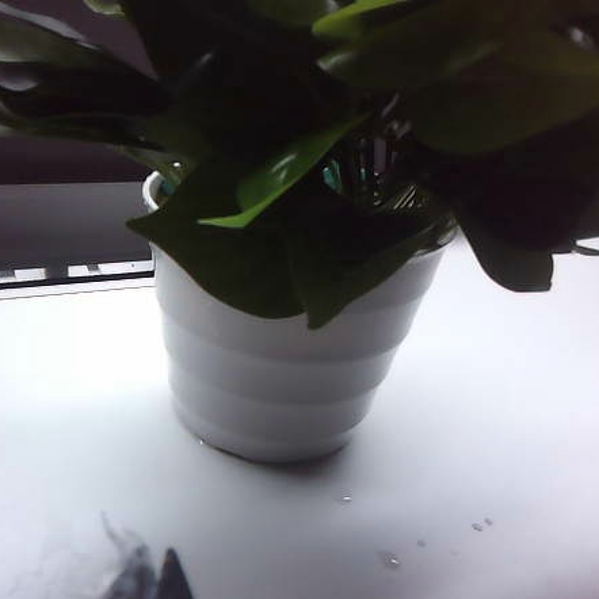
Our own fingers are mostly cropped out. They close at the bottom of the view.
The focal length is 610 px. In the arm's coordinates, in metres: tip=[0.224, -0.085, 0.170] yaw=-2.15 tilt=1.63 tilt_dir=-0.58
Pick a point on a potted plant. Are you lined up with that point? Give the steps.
Potted plant: pixel (323, 138)
Going straight down, the gripper lands: below the picture
Gap right in the picture ≈ 0.036 m
Gap up in the picture ≈ 0.102 m
Picture right, in the arm's axes = (cos(yaw), sin(yaw)) = (cos(-2.15), sin(-2.15)) = (-0.547, -0.837)
Picture up, in the arm's axes = (-sin(yaw), cos(yaw)) = (0.837, -0.547)
Move = gap right × picture right + gap up × picture up = 0.036 × (-0.547, -0.837) + 0.102 × (0.837, -0.547) = (0.066, -0.086) m
Target = tip + move = (0.224, -0.085) + (0.066, -0.086) = (0.290, -0.171) m
Length of the move = √(0.066² + (-0.086)²) = 0.108 m
Lined up (within 0.02 m)? 0.108 ≥ 0.02, so no
